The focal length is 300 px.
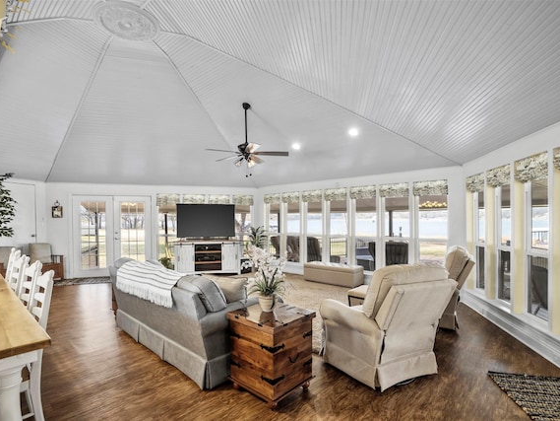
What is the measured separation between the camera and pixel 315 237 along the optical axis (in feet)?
25.8

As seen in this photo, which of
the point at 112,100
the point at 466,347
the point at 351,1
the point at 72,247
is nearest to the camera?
the point at 351,1

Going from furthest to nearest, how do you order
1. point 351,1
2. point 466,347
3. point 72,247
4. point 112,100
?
point 72,247, point 112,100, point 466,347, point 351,1

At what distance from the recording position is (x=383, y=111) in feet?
14.0

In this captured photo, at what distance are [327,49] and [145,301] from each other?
3266 mm

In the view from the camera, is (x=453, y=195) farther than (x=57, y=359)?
Yes

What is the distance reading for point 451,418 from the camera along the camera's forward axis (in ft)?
7.45

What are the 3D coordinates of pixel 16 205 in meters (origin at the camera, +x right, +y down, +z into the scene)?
(-5.67, -0.10, 6.48)

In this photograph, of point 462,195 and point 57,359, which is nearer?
point 57,359

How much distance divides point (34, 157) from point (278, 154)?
510cm

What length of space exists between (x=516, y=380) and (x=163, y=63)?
18.3 ft

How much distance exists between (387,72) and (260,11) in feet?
4.72

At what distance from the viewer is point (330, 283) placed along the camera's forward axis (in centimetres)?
664

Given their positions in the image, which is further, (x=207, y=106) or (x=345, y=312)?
(x=207, y=106)

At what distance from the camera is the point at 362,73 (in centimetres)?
340

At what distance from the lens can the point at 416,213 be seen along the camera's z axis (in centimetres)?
623

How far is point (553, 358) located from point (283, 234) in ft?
19.7

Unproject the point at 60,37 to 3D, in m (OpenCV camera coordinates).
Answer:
(-2.59, -2.03, 3.57)

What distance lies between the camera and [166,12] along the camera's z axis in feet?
10.6

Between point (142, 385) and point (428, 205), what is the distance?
5.70 m

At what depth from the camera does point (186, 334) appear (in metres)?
2.76

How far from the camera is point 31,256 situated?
656 centimetres

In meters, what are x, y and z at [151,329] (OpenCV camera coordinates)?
(-1.42, 1.32, 3.34)
